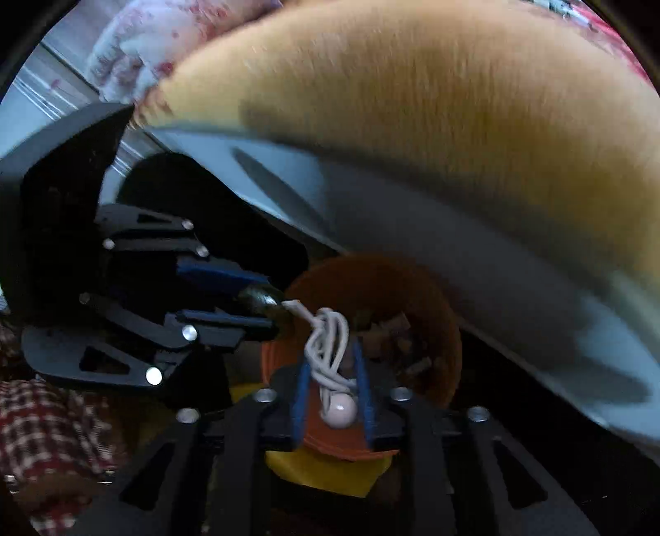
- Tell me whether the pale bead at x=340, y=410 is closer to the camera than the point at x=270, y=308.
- Yep.
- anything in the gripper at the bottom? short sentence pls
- It's holding a looped bundle of white cord with a pale bead at the end.
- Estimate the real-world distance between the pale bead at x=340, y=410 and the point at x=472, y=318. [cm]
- 29.6 centimeters.
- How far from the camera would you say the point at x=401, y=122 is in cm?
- 7.9 centimeters.
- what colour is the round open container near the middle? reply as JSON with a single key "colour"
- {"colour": "orange-brown"}
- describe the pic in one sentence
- Blue-tipped gripper fingers hold a bundled white cord with a pale bead in front of an orange-brown round container, with another dark mechanism at left and a large tan surface across the top.
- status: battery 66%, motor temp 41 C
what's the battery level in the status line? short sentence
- The battery is at 66%.
